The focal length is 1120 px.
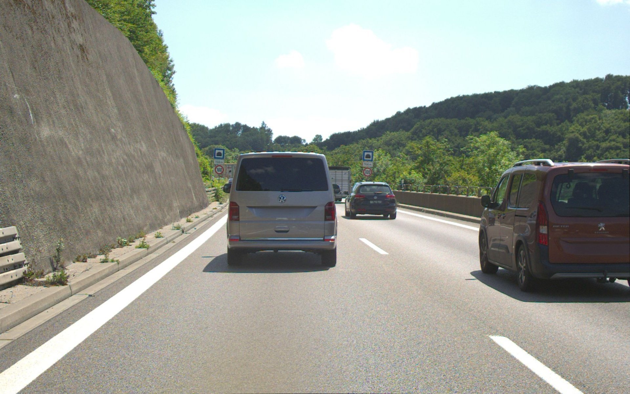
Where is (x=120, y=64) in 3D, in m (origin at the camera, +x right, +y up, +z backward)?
(-5.10, 3.40, -29.86)

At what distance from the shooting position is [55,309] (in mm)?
12758

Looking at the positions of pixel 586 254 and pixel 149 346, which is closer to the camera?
pixel 149 346

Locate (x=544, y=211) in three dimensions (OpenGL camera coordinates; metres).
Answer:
(3.08, -0.24, -14.97)

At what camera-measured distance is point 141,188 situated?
88.0ft

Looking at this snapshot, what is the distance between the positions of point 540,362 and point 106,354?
3.75m

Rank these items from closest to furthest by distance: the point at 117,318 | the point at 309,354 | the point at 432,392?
the point at 432,392, the point at 309,354, the point at 117,318

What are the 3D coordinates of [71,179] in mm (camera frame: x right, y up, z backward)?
(-4030, 230, -18753)

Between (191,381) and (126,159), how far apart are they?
697 inches

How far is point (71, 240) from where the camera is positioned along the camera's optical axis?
17.2 meters

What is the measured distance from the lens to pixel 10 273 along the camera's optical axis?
1358 cm

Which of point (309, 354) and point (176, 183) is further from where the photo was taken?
point (176, 183)

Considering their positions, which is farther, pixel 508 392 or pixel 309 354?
pixel 309 354

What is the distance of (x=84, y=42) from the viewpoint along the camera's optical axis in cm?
2486

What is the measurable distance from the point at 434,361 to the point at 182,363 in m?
2.13

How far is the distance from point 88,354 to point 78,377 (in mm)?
1061

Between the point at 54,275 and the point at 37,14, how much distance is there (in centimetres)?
647

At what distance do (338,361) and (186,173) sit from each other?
31.8 m

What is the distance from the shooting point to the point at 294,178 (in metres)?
18.0

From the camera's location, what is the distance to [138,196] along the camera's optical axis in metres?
26.2

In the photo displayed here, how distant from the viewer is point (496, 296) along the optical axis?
15.1m

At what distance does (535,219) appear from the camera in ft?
50.5

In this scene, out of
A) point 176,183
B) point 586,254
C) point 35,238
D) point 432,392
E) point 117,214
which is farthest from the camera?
point 176,183
